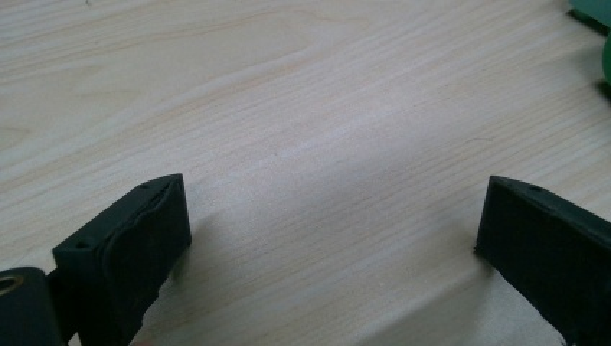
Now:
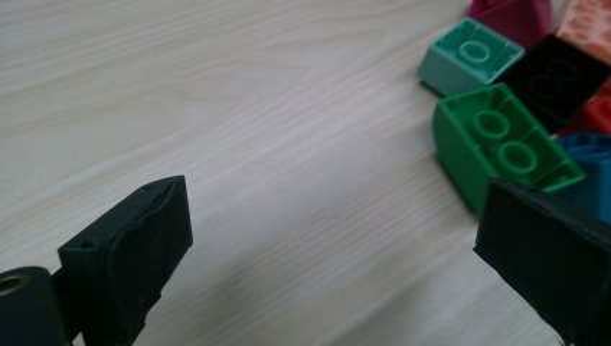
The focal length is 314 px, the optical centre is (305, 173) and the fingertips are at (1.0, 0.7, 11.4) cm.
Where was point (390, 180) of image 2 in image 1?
[547, 107]
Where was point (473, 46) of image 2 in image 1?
out of view
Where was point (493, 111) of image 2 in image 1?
out of view
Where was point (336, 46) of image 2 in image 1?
out of view
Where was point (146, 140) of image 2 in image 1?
[277, 54]
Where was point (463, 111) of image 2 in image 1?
out of view
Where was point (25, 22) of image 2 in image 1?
out of view
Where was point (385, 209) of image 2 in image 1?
[545, 135]
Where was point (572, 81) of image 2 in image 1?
out of view
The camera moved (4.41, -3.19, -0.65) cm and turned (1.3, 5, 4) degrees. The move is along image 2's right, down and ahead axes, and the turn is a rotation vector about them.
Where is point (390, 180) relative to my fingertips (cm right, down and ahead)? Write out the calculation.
Same point in image 1: (547, 107)
Lens distortion: small
With the camera's turn undone = (547, 107) rotated by (-1.3, -5, -4) degrees = (500, 103)
Parallax in x = 500 − 390 = 110 px
Pixels from centre = 500 − 305 = 195 px
Depth = (focal length × move right − pixels from centre × move ahead) ÷ parallax = (314 × 4.41 − 195 × (-0.65)) ÷ 110 = (1384.74 − (-126.75)) ÷ 110 = 1511.49 ÷ 110 = 13.7 cm
Right of the camera = (x − centre x) × depth ÷ focal length = (390 − 305) × 13.7 ÷ 314 = 3.7 cm
Down from the camera = (y − centre y) × depth ÷ focal length = (180 − 173) × 13.7 ÷ 314 = 0.3 cm
From the fingertips = (right, down, depth) − fingertips = (3.7, 0.3, 13.7) − (1.0, 0.7, 11.4) = (2.7, -0.4, 2.3) cm
If I closed now, would that point be between the fingertips? no
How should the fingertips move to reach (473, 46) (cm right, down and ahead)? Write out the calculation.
Same point in image 1: out of view, so can't triangulate
Estimated depth ≈ 14.6 cm
Right of the camera = (x − centre x) × depth ÷ focal length = (473 − 305) × 14.6 ÷ 314 = 7.8 cm
Down from the camera = (y − centre y) × depth ÷ focal length = (46 − 173) × 14.6 ÷ 314 = -5.9 cm
From the fingertips = (right, down, depth) − fingertips = (7.8, -5.9, 14.6) − (1.0, 0.7, 11.4) = (6.8, -6.6, 3.2) cm
If I closed now, would that point be between the fingertips? no
